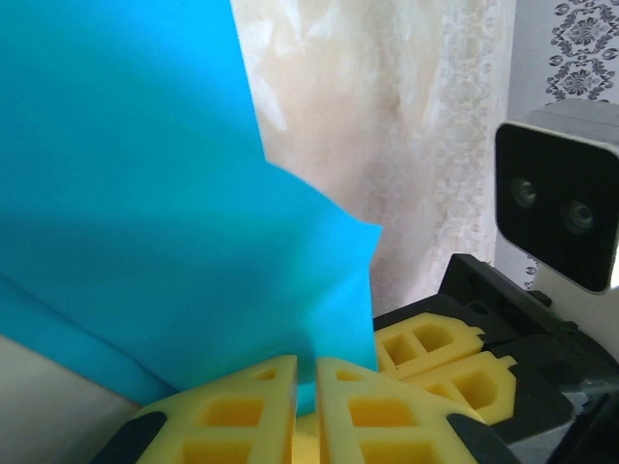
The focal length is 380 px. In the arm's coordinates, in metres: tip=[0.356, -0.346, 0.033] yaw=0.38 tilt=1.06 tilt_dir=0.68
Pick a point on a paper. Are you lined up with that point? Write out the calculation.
Paper: pixel (146, 193)
Spot straight below the gripper: (306, 374)
Gap right in the picture ≈ -0.033 m
Gap up in the picture ≈ 0.045 m
Picture right, in the arm's axes = (cos(yaw), sin(yaw)) = (cos(0.38), sin(0.38)) = (0.929, 0.371)
Picture up, in the arm's axes = (-sin(yaw), cos(yaw)) = (-0.371, 0.929)
Move = gap right · picture right + gap up · picture up = -0.033 · (0.929, 0.371) + 0.045 · (-0.371, 0.929) = (-0.047, 0.030) m
Goal = tip + move = (0.356, -0.346) + (-0.047, 0.030) = (0.309, -0.316) m
Distance to move = √((-0.047)² + 0.030²) = 0.056 m
Lined up (within 0.02 m)? 0.056 ≥ 0.02, so no
